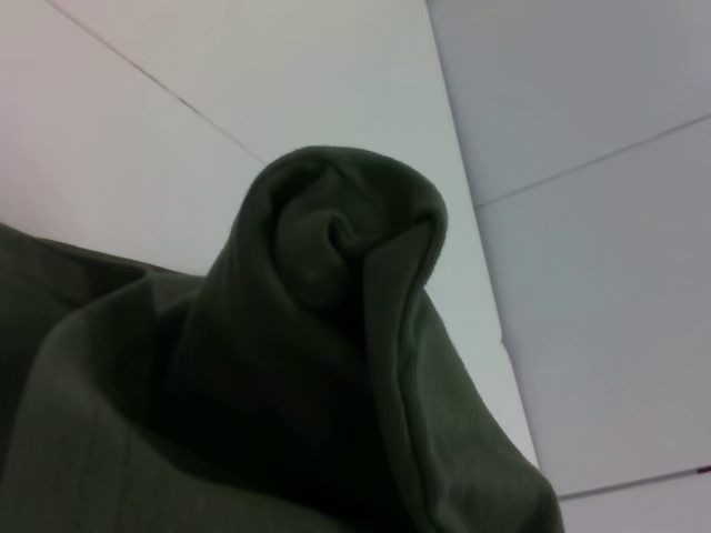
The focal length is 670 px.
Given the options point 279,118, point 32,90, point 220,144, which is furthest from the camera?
point 279,118

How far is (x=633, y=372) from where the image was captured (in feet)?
2.458

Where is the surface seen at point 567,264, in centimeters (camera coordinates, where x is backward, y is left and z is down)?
(-81.7, -26.3, -0.7)

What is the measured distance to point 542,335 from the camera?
2.653 feet

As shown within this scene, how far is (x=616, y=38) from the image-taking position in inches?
33.70

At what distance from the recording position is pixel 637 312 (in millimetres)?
764

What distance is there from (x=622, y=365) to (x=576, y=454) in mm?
111

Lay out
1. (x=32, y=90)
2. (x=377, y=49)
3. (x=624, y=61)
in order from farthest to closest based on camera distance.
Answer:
(x=624, y=61), (x=377, y=49), (x=32, y=90)

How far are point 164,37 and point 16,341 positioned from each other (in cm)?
20.7

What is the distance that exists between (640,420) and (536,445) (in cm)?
11.6

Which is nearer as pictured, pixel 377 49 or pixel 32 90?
pixel 32 90

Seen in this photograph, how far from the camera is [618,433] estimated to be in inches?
29.16

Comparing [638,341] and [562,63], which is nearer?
[638,341]

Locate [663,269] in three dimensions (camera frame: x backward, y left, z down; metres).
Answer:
(-0.763, -0.352, -0.002)

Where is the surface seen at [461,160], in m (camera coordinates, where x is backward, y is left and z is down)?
(-0.916, -0.153, -0.150)

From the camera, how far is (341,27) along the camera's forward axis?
0.644 metres

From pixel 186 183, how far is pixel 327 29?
32.4 centimetres

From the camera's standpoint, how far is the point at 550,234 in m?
0.838

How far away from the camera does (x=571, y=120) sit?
86.1cm

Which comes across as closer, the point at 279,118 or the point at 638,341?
the point at 279,118

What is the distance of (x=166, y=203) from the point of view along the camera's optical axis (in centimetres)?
31.5

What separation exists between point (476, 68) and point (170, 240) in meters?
0.743

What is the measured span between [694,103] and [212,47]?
61.9 centimetres
